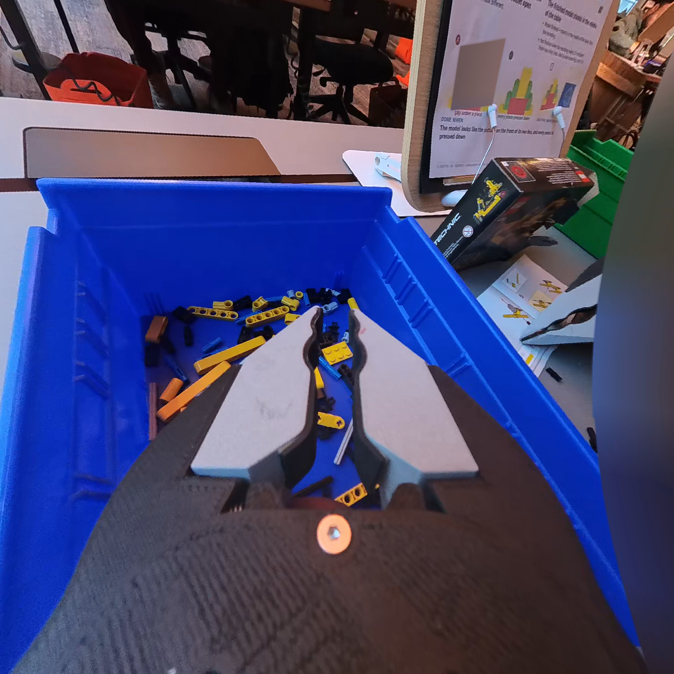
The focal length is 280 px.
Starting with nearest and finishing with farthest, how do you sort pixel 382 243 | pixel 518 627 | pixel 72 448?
1. pixel 518 627
2. pixel 72 448
3. pixel 382 243

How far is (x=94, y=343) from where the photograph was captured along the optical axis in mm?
140

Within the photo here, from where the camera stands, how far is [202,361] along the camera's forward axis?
8.05 inches

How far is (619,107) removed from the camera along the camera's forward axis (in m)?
2.662

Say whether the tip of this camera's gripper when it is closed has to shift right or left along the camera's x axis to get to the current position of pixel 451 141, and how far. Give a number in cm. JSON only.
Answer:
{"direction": "right", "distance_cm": 11.8}

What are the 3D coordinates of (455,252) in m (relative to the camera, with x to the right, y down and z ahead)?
(0.131, -0.093, 0.312)

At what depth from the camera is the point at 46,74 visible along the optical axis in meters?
1.200

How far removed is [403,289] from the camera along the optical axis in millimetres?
223

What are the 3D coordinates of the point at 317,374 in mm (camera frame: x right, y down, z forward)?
(-15, 29, 222)

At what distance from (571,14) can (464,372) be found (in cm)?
42.4

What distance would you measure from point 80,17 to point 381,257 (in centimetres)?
343.1

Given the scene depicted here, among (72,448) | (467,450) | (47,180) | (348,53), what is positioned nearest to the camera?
(467,450)

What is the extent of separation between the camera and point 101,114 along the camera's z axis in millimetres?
350

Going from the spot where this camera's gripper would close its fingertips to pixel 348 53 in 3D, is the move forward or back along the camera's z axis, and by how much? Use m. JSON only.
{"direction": "forward", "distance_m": 1.589}

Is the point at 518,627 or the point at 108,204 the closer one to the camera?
the point at 518,627

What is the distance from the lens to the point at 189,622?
0.133ft

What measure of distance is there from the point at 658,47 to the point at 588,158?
3.755 m

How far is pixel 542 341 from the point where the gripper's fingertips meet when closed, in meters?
0.272

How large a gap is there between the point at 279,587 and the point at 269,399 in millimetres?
44

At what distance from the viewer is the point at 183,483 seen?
61mm

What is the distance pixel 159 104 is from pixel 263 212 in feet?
7.232

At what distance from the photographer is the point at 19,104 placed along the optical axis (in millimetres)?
322

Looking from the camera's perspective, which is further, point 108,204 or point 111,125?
point 111,125

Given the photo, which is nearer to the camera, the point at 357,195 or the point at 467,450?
the point at 467,450

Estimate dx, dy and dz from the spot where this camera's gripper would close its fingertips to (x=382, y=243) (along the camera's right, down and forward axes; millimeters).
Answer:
(38, -63, 84)

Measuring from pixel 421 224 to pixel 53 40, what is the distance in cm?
289.1

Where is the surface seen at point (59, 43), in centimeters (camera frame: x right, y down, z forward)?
(-174.2, -184.3, 177.5)
